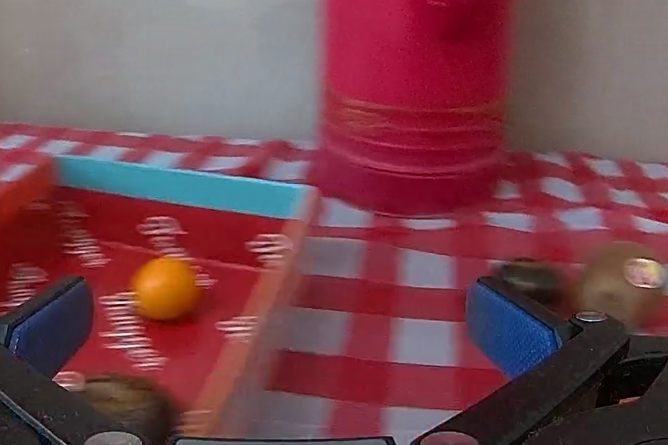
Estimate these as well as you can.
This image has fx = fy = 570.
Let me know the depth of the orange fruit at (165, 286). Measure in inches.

approx. 10.9 inches

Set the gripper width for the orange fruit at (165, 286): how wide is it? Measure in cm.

approx. 3.3 centimeters

